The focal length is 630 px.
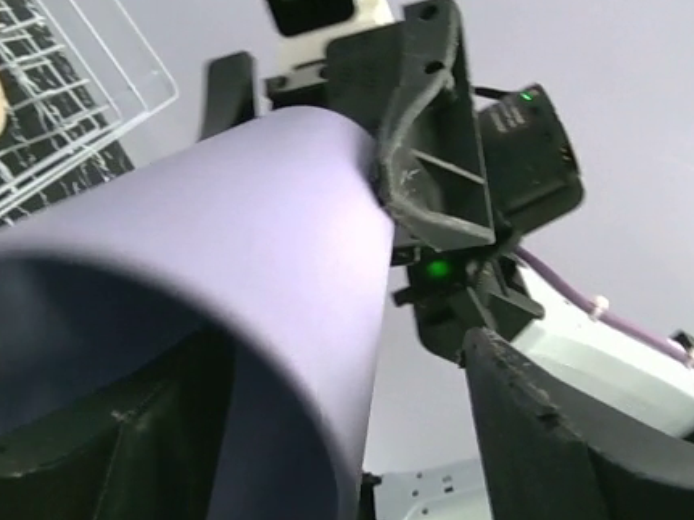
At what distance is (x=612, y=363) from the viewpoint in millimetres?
408

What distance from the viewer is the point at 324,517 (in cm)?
11.7

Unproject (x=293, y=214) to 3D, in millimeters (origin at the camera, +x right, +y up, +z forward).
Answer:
(-11, 9, 127)

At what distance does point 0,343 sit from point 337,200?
76mm

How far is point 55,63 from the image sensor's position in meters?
0.697

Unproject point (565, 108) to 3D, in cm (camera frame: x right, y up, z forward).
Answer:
(25.3, 17.5, 71.7)

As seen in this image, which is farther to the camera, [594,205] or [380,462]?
[380,462]

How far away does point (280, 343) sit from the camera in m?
0.092

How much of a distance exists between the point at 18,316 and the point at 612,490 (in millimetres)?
106

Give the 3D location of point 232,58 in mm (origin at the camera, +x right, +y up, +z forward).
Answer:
(-49, 87, 272)

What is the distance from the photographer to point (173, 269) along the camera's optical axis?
91mm

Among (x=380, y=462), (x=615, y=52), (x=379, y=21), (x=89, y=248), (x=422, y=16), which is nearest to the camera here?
(x=89, y=248)

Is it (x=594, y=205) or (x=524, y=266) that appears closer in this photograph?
(x=524, y=266)

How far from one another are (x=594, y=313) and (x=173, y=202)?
37.2cm

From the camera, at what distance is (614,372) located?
0.412 meters

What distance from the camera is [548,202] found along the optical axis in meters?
0.329

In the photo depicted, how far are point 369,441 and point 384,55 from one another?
2.413 ft

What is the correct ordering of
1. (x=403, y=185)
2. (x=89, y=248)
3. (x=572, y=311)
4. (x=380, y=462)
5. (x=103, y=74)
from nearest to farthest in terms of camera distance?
(x=89, y=248), (x=403, y=185), (x=572, y=311), (x=103, y=74), (x=380, y=462)

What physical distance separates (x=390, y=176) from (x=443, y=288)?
0.575ft

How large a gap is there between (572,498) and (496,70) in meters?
0.703

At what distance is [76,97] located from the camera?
705mm

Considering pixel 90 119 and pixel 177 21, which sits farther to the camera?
pixel 177 21

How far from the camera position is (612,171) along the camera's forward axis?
0.731 metres
